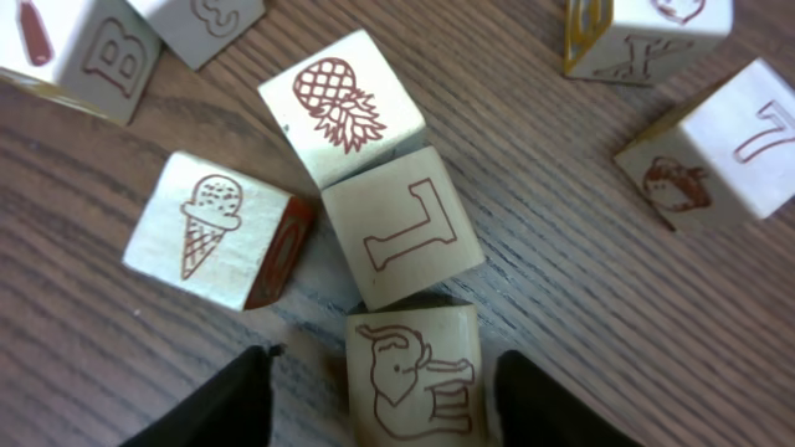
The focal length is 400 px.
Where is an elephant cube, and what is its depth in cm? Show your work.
Position in the image: (415, 373)
Opposite edges: (349, 384), (482, 374)
Size in the image = √((482 − 349)² + (384 − 374)²) = 133 px
Physical size ≈ 2.9 cm
Depth = focal length × physical size / size in the image = 400 × 2.9 / 133 = 8.7 cm
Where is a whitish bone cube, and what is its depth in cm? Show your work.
Position in the image: (343, 109)
Opposite edges: (313, 56), (375, 164)
Size in the image = √((375 − 313)² + (164 − 56)²) = 125 px
Physical size ≈ 3.0 cm
Depth = focal length × physical size / size in the image = 400 × 3.0 / 125 = 9.6 cm
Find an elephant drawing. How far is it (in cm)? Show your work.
Position in the image: (420, 405)
Opposite edges: (371, 383), (474, 374)
Size in the image = √((474 − 371)² + (383 − 374)²) = 103 px
Physical size ≈ 2.2 cm
Depth = focal length × physical size / size in the image = 400 × 2.2 / 103 = 8.5 cm
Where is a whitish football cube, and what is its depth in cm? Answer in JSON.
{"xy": [708, 163], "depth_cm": 9.6}
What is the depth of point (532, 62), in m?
0.130
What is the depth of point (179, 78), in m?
0.127
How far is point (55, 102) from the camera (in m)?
0.126
